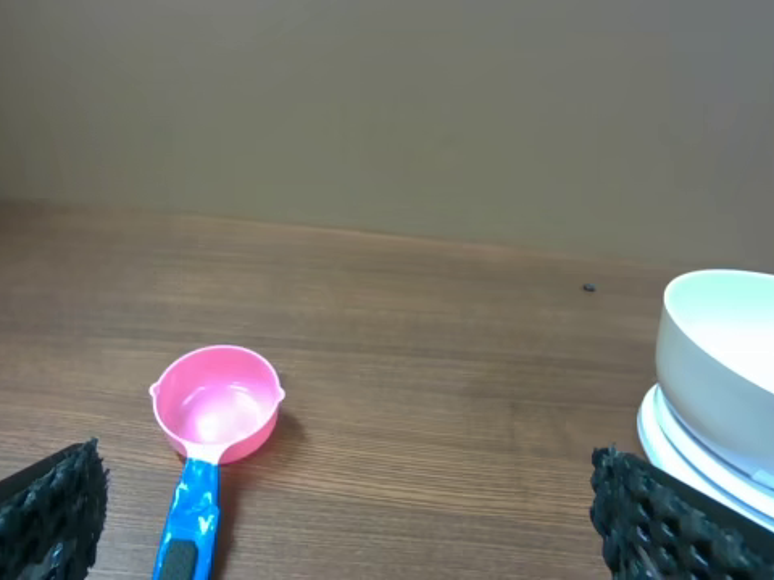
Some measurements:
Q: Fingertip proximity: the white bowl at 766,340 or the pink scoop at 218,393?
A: The pink scoop — that one's closer.
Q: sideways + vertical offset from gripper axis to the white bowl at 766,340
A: Move 280 millimetres to the right and 116 millimetres down.
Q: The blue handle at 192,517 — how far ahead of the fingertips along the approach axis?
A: 108 millimetres.
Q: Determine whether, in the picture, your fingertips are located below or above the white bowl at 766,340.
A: The fingertips appear below the white bowl at 766,340 in the picture.
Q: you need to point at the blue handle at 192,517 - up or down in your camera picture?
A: Should be down.
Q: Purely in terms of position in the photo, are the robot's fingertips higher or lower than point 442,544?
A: In the photo, the robot's fingertips appear higher than point 442,544.
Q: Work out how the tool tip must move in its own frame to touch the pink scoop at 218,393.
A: In the gripper's frame, the offset from the fingertips to the pink scoop at 218,393 is 90 millimetres to the left, 130 millimetres down and 196 millimetres forward.
